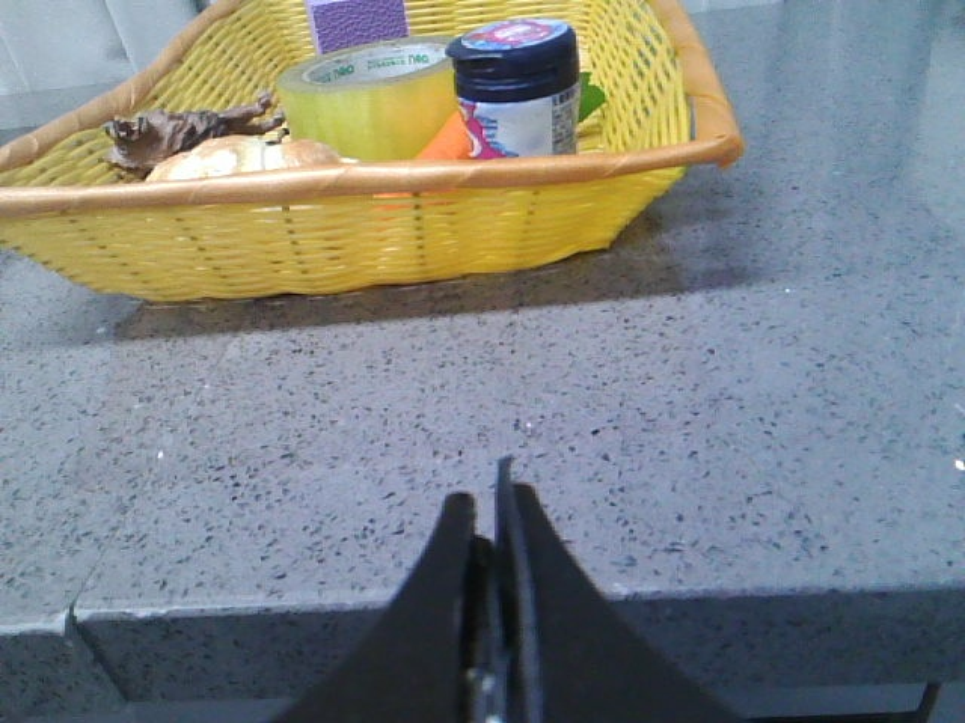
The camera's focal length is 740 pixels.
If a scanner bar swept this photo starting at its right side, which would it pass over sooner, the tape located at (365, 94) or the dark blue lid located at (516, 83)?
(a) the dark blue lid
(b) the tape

a

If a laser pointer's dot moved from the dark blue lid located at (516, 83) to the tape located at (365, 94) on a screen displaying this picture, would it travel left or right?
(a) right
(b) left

b

